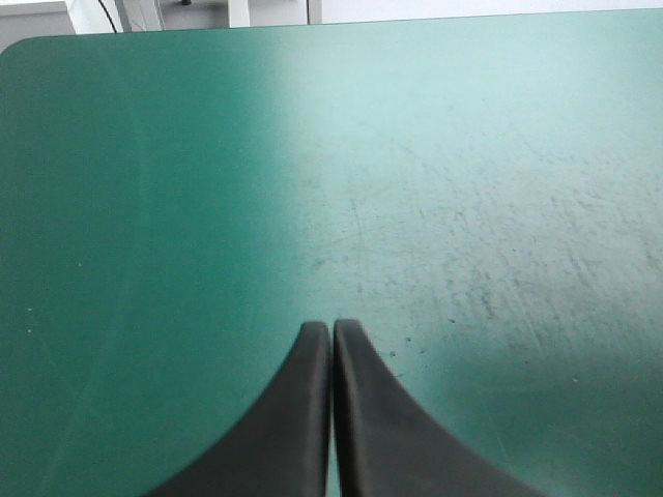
distance from point (656, 445) to point (115, 119)?
A. 41 centimeters
B. 25 centimeters
A
depth of point (44, 72)
A. 46 centimeters
B. 98 centimeters
A
Can you tell how far point (316, 32) is from the camera?
A. 256 centimeters
B. 53 centimeters
C. 117 centimeters
B
In this picture, how far from the camera is point (115, 119)?
A. 146 centimeters
B. 41 centimeters
C. 22 centimeters
D. 78 centimeters
B
Who's farther from the camera here, point (656, 445) or point (310, 177)?
A. point (310, 177)
B. point (656, 445)
A
Estimate the distance from the camera to point (347, 292).
A. 124 centimeters
B. 78 centimeters
C. 48 centimeters
D. 30 centimeters
D
